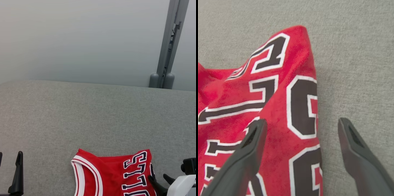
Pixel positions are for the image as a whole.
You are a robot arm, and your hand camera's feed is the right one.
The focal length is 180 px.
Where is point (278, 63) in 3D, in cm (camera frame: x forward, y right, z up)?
(11.8, -1.1, 2.3)

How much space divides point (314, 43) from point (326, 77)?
48 millimetres

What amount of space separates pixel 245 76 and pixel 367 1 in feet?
0.514

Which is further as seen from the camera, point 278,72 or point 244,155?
point 278,72

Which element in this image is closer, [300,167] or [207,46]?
[300,167]

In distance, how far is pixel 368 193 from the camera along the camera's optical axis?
63mm

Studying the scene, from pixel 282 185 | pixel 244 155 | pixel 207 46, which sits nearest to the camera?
pixel 244 155

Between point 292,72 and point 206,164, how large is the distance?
96 mm

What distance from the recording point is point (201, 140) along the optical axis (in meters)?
0.137

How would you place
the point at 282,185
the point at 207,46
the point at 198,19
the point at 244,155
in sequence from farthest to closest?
the point at 198,19
the point at 207,46
the point at 282,185
the point at 244,155

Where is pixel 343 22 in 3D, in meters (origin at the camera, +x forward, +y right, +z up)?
(0.188, 0.050, 0.079)

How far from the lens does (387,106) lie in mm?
129

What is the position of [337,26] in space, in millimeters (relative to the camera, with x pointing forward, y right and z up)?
(189, 43, 75)

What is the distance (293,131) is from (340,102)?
54 millimetres

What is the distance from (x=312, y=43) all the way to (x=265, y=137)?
12.4 centimetres

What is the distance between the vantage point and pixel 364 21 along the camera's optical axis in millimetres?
177

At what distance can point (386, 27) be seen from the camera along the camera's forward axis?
6.39 inches

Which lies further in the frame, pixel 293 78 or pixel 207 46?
pixel 207 46

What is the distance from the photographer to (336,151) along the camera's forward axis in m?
0.130

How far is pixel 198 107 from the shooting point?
0.154m

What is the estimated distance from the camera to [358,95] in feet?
0.466

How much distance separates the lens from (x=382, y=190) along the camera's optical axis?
0.201ft

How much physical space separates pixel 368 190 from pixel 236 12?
1.075ft
